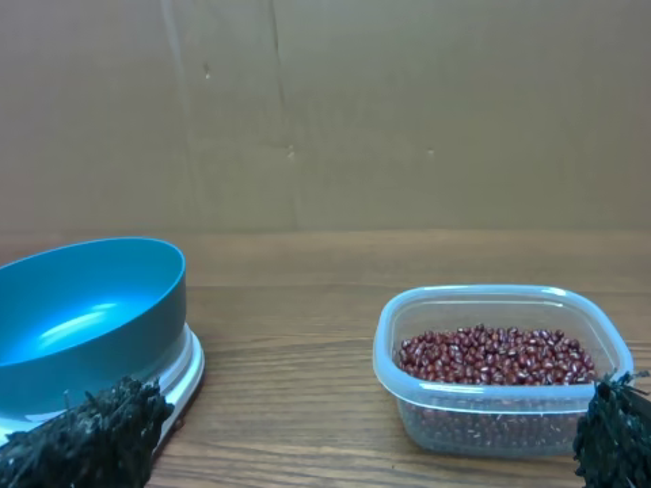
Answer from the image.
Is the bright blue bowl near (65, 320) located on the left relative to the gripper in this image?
yes
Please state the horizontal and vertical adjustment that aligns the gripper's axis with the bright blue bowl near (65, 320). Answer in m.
0.267m to the left / 0.144m down
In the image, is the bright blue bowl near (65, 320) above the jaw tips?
yes
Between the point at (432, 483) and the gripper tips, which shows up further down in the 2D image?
the point at (432, 483)
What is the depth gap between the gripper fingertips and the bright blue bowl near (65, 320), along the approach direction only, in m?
0.237m
